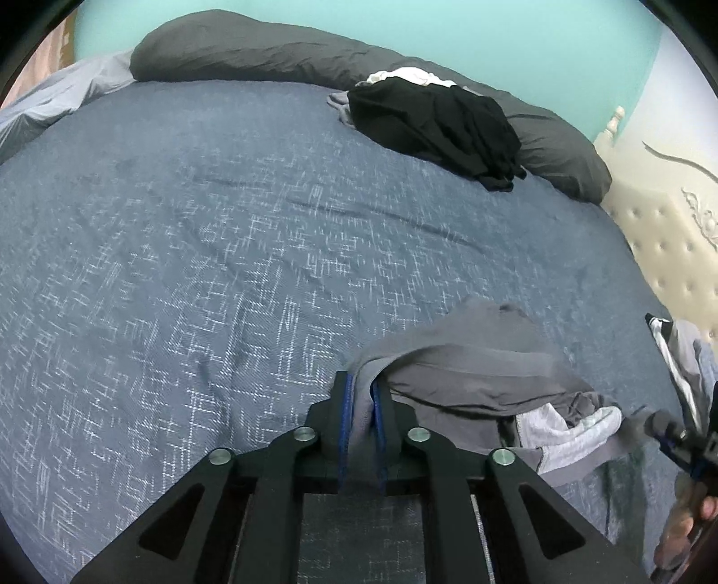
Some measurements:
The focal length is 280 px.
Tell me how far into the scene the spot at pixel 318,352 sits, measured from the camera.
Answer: 162 mm
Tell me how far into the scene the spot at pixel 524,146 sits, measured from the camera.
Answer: 665 mm
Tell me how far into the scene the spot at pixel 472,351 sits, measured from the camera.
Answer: 159 mm
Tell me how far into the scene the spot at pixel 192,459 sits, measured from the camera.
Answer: 105 mm
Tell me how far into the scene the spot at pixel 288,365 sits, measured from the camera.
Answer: 152 mm
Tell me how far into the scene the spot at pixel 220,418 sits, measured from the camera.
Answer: 122 mm
